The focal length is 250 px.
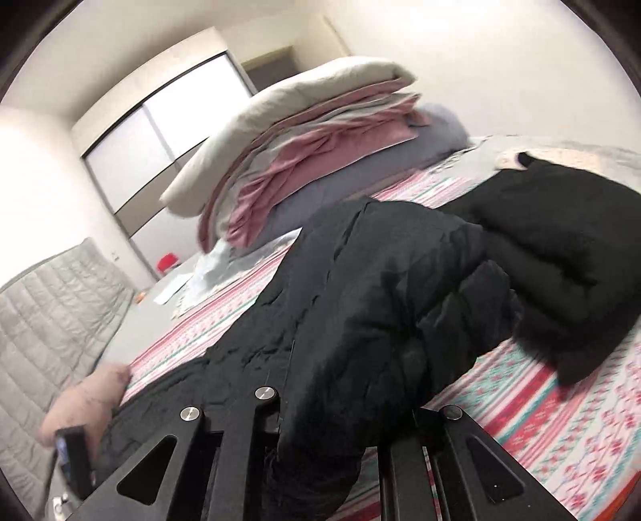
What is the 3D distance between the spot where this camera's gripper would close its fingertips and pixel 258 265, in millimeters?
586

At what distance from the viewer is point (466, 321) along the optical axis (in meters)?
0.06

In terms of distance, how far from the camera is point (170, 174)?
1627 millimetres

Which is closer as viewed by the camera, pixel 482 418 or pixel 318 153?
pixel 482 418

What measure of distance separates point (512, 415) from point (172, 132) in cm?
235.9

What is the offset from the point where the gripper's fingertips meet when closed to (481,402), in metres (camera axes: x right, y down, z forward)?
(0.139, 0.073, 0.033)

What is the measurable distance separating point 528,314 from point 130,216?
2.38 m

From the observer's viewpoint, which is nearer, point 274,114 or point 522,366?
point 522,366

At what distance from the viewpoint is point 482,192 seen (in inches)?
11.65

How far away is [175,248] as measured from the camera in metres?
1.78

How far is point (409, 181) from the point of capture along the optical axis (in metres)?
0.66

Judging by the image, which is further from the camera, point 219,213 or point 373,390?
point 219,213

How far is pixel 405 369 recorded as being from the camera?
0.06 meters

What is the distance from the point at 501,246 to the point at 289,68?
11.380ft

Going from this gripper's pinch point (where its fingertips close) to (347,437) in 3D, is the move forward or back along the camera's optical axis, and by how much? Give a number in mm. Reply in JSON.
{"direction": "back", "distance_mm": 70}

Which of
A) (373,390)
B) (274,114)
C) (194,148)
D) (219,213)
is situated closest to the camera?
(373,390)

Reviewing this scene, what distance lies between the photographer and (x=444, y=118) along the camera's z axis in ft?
2.08

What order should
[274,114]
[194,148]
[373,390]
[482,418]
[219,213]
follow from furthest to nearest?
[194,148], [219,213], [274,114], [482,418], [373,390]

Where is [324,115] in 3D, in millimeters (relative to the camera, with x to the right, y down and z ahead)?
(10, -444, 570)

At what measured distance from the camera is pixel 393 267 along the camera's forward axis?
0.227 ft

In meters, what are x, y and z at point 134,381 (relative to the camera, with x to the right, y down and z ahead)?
(-0.511, 0.283, 0.485)

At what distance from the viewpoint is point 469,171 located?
0.54 metres

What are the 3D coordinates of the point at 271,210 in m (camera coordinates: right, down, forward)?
(-0.142, -0.193, 0.685)

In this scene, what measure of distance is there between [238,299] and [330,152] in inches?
18.14

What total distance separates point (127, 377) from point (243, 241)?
21.02 inches

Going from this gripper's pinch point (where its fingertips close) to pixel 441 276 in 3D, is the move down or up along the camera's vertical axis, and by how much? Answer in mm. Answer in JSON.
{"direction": "up", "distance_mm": 37}

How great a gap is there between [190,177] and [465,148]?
90.1 centimetres
